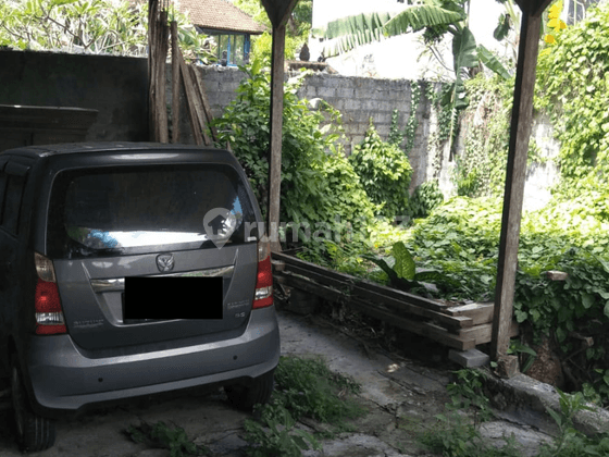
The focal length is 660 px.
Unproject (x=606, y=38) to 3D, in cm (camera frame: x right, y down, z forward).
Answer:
(466, -293, 1014)

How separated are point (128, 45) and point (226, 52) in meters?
22.3

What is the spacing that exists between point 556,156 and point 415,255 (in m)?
4.62

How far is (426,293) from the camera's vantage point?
585 cm

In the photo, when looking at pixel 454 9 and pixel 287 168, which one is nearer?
pixel 287 168

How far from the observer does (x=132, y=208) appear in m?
3.60

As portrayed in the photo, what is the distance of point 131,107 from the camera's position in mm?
9813

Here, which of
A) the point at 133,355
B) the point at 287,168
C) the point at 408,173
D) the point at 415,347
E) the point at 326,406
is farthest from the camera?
the point at 408,173

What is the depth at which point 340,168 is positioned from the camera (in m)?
10.3

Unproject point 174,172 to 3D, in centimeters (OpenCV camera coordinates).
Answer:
(-74, -32, 376)

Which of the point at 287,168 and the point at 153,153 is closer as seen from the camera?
the point at 153,153

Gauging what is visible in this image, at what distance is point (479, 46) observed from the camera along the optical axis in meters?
13.6

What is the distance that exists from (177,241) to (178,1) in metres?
31.5

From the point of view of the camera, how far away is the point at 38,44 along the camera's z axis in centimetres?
1493

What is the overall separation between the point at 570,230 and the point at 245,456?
22.7 ft

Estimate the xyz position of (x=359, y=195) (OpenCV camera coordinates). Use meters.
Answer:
(0.85, -0.51, 10.15)

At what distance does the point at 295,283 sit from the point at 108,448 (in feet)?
10.7

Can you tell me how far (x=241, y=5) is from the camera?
47671 millimetres

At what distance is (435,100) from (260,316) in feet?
32.3

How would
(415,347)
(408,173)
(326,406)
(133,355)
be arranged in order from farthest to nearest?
(408,173)
(415,347)
(326,406)
(133,355)

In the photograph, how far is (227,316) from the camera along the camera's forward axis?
3.79 meters

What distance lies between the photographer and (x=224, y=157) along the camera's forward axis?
393 cm

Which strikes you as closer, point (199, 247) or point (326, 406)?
point (199, 247)
